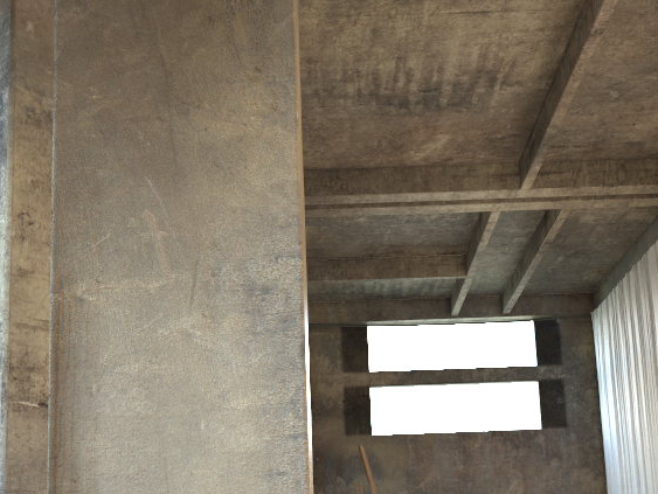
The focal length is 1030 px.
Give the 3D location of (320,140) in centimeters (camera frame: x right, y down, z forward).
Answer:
(-14, -186, 1880)

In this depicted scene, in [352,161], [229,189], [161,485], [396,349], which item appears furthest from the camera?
[396,349]

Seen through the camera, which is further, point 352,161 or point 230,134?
point 352,161

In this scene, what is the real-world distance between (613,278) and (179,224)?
2343 centimetres

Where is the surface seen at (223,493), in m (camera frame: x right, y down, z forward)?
(-0.44, 1.02, 4.19)

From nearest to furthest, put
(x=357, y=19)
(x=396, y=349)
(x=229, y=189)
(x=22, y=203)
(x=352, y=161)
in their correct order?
(x=229, y=189) < (x=22, y=203) < (x=357, y=19) < (x=352, y=161) < (x=396, y=349)

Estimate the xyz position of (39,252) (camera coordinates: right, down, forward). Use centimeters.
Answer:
(-162, 4, 583)

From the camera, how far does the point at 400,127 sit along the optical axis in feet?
60.4

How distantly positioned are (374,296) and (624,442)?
305 inches

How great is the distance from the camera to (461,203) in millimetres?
20476

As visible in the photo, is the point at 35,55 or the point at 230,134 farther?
the point at 35,55

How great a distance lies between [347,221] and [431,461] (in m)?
8.32

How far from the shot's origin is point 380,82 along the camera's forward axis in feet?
55.3

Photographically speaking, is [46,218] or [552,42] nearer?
[46,218]

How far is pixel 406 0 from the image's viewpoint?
48.2 feet

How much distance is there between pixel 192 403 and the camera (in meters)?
4.32

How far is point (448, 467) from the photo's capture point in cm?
2743

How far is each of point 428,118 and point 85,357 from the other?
14234 millimetres

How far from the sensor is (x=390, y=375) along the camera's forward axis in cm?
2829

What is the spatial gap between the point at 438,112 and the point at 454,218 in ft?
17.1

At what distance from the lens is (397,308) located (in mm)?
28572

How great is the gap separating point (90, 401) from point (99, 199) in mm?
905

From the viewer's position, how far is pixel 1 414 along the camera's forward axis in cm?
541
